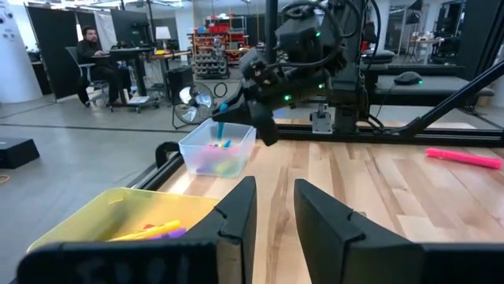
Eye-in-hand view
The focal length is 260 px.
### Would a person carrying the blue marker at pixel (x=223, y=107) over to the yellow bin at pixel (x=123, y=209) have to move it toward the right or the left side of the photo?
Left.

### Keeping the yellow marker at pixel (x=165, y=228) fixed, does the gripper need to slide rightward to come in line with it? Write 1 for yes and 0 for no.
0

### To get the blue marker at pixel (x=223, y=107) to the yellow bin at pixel (x=123, y=209), which way does it have to go in the frame: down or up?
Down.

### Down or up in the picture: which way must the blue marker at pixel (x=223, y=107) go to end up at the yellow marker at pixel (x=165, y=228)?
Down.

